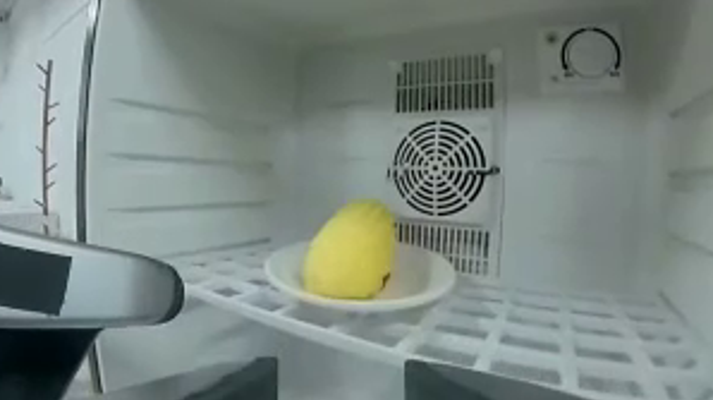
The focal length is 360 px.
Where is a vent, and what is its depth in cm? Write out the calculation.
Pixel: (446, 85)
Edges: (397, 86), (495, 81)
Apparent size = √((495 − 397)² + (86 − 81)²) = 98 px
True size ≈ 8.8 cm
Distance = focal length × true size ÷ apparent size = 360 × 8.8 ÷ 98 = 32.3 cm
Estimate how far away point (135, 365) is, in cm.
25.3
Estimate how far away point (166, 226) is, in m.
0.28
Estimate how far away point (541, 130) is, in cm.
26.5
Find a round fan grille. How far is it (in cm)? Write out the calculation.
Pixel: (439, 168)
Edges: (397, 188), (483, 146)
Apparent size = √((483 − 397)² + (188 − 146)²) = 96 px
True size ≈ 8.4 cm
Distance = focal length × true size ÷ apparent size = 360 × 8.4 ÷ 96 = 31.5 cm
